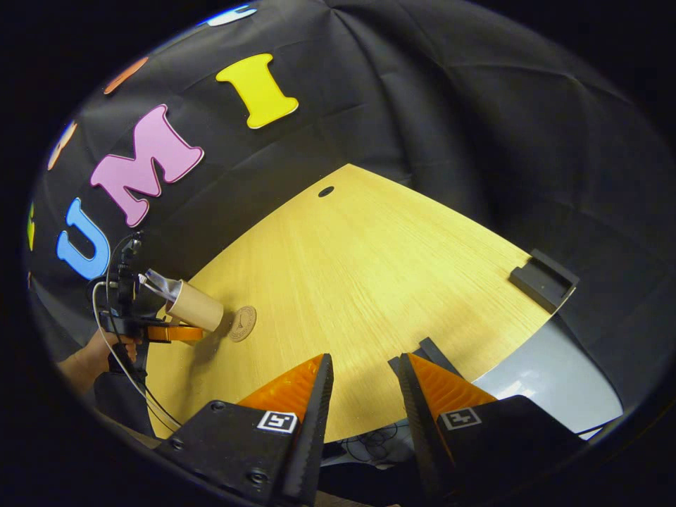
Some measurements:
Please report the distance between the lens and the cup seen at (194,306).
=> The depth is 0.332 meters.
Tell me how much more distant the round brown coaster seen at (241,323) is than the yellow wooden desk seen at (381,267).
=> Something like 0.080 meters.
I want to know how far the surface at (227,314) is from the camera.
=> 0.469 meters.
